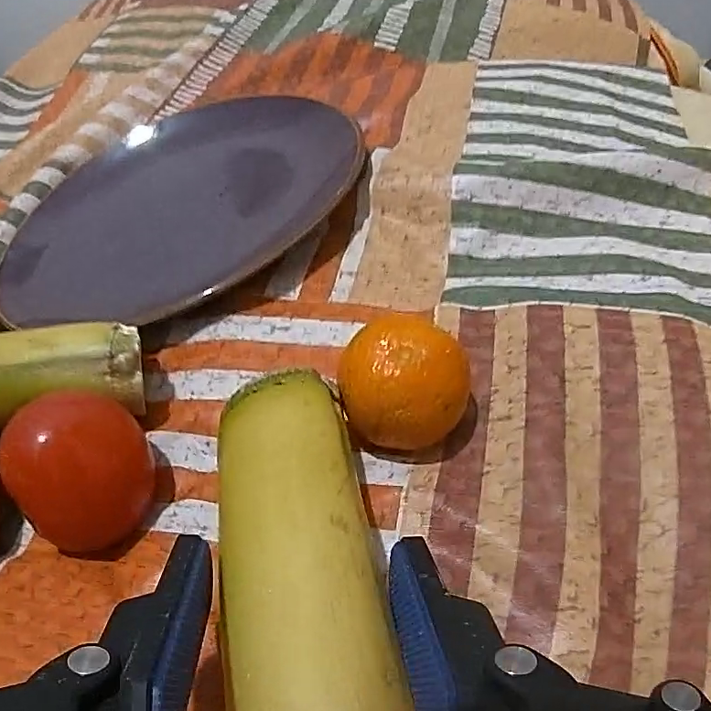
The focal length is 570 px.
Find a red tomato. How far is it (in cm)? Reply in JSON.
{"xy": [75, 460], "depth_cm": 14.2}
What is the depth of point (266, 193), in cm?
24.8
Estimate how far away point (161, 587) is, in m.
0.10
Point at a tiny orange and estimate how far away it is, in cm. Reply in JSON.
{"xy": [401, 374], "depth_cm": 14.5}
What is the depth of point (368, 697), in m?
0.09
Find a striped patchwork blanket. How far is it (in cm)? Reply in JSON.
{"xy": [705, 468], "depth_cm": 12.9}
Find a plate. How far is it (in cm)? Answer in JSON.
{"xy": [202, 197], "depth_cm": 26.5}
